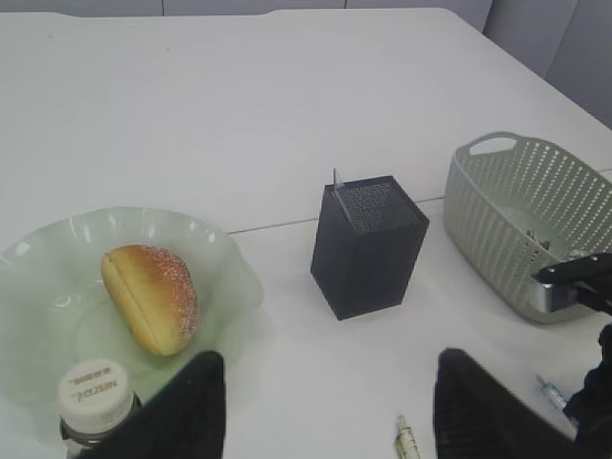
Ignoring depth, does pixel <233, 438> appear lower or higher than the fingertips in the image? Lower.
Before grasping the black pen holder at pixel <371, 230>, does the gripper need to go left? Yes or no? No.
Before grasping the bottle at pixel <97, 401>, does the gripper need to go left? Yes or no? Yes.
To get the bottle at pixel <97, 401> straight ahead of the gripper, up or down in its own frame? Down.
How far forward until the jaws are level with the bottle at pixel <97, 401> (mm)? Approx. 103 millimeters.
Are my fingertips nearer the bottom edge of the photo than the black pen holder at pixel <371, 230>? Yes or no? Yes.
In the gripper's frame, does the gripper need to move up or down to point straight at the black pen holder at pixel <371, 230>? Down.
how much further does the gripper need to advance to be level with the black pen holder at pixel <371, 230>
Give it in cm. 31.9 centimeters forward.
